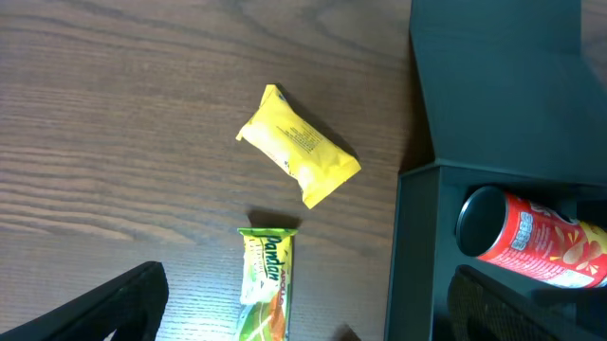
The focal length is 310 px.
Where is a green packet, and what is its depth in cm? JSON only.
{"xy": [268, 242], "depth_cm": 27.8}
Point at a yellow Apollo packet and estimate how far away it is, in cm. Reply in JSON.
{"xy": [313, 160], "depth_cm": 28.2}
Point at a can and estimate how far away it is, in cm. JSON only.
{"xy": [513, 232], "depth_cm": 25.0}
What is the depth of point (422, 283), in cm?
24.5
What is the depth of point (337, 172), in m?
0.291
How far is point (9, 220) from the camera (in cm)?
28.8
